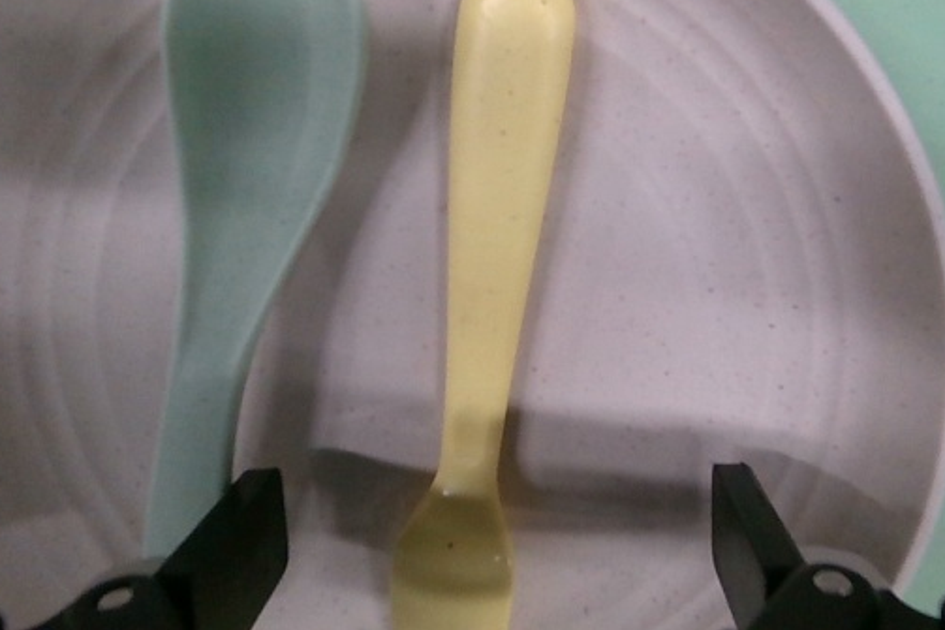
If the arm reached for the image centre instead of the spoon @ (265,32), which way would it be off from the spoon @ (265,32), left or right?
right

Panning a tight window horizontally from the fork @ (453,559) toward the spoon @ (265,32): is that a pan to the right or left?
left

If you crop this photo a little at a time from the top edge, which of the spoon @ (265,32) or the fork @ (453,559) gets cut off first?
the spoon

